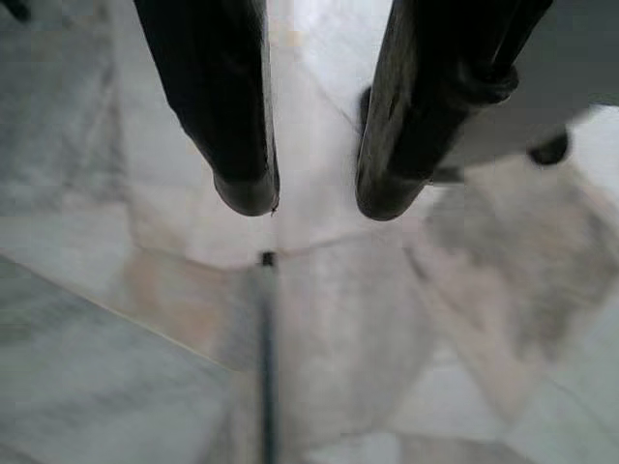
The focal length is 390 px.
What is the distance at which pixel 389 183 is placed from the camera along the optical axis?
3.14 inches

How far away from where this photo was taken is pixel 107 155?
2.110 feet

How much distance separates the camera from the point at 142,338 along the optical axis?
64.8cm

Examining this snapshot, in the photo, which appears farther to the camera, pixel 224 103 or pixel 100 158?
pixel 100 158

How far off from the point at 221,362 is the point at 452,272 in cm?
41.2

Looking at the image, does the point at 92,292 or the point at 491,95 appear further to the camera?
the point at 92,292

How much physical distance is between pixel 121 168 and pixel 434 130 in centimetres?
67.1

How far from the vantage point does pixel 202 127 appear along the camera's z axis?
6.2 centimetres

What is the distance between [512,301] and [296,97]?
0.50m

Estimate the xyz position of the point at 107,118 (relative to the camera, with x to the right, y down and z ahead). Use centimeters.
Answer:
(-33.5, -17.6, 64.4)

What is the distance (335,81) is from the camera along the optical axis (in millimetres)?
629

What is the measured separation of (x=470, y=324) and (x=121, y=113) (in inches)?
26.81

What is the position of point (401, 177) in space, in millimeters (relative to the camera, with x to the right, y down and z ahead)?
(18, -9, 76)

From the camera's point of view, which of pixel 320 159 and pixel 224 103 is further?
pixel 320 159

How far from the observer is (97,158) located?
64.3cm

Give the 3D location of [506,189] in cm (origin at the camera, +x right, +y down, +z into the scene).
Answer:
(33.1, -6.0, 66.2)

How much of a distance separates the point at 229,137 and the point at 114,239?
663 millimetres

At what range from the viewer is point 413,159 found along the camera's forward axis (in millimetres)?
70

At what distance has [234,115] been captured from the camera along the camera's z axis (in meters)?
0.06

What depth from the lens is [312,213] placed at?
64.4 centimetres
